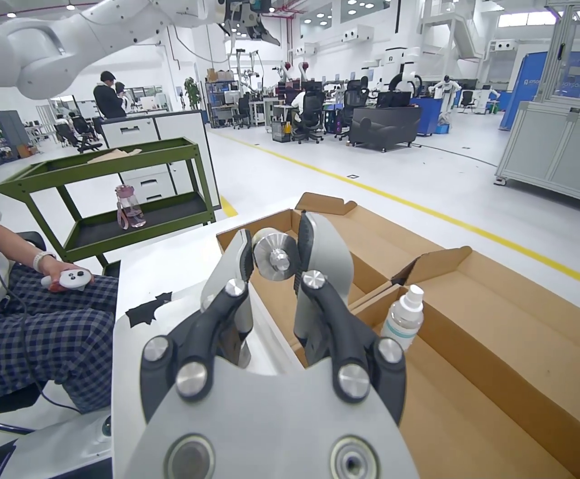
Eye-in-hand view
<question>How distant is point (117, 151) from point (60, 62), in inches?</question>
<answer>About 27.7 inches.</answer>
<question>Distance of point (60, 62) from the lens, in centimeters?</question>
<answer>Close to 35.4 centimeters.</answer>
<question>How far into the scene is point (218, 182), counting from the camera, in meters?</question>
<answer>2.743 meters, roughly.</answer>
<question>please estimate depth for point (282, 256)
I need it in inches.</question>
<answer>It's about 4.5 inches away.</answer>
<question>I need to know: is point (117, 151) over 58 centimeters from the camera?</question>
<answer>Yes.</answer>
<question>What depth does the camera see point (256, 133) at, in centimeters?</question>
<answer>I'd say 543.3 centimeters.</answer>
